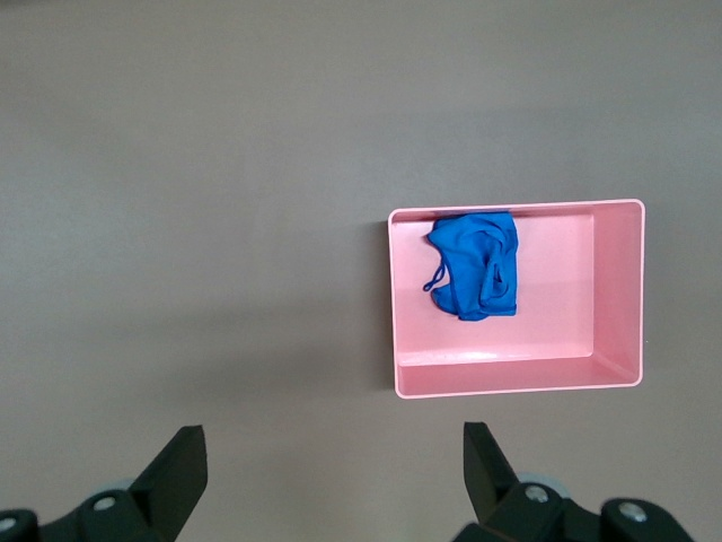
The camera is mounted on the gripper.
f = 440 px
1. Compute the real length of the blue wad.
Approximately 155 millimeters
2. Tell me if the blue wad is wider than 200 millimeters. Return a boolean.
False
3. What depth does the camera see the pink bin at?
Approximately 616 millimeters
